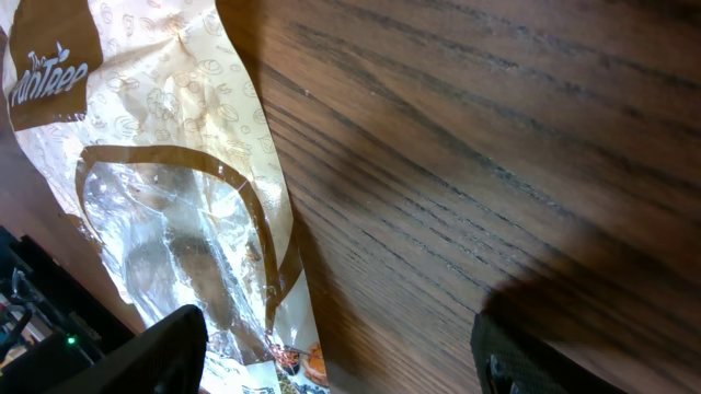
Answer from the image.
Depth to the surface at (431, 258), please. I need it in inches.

Around 3.8 in.

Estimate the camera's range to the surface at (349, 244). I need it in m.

The camera is 0.111 m from the surface at (349, 244).

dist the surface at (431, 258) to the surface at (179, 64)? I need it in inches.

That's roughly 3.3 in.

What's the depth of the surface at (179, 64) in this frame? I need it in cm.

I'd say 9.0 cm.

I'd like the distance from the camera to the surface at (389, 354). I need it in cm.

13.0 cm, roughly.

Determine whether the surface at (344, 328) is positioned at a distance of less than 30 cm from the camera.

Yes

